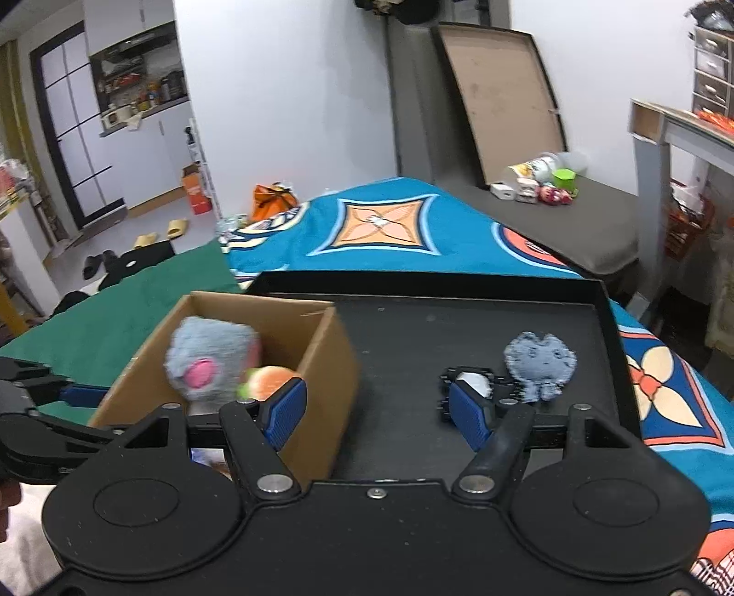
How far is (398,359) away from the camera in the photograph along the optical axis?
1.052 feet

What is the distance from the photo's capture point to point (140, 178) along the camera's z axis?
2.069 m

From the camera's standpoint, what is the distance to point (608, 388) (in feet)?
0.808

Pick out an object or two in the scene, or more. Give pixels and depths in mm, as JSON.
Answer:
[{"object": "black tray", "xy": [413, 330], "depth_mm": 345}, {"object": "small grey plush", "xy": [539, 362], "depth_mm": 264}, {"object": "blue patterned blanket", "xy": [390, 229], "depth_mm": 519}, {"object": "box", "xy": [321, 367], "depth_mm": 215}]

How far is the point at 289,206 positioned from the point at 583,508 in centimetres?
139.2

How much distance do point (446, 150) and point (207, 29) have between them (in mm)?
1145

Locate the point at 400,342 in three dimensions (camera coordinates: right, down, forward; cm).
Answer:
(3.3, 4.3, 33.6)

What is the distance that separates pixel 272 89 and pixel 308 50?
0.765 feet

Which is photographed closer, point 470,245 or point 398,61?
point 470,245

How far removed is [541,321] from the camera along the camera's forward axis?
319mm

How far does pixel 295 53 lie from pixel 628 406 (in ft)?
5.149

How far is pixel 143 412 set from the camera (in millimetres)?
227

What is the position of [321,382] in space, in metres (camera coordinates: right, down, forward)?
(-0.029, 0.054, 0.214)

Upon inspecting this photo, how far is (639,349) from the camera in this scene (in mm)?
265

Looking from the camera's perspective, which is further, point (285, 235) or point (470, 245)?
point (285, 235)

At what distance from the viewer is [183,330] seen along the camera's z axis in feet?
0.813

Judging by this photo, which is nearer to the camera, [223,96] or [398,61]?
[223,96]

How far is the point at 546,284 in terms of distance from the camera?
326mm
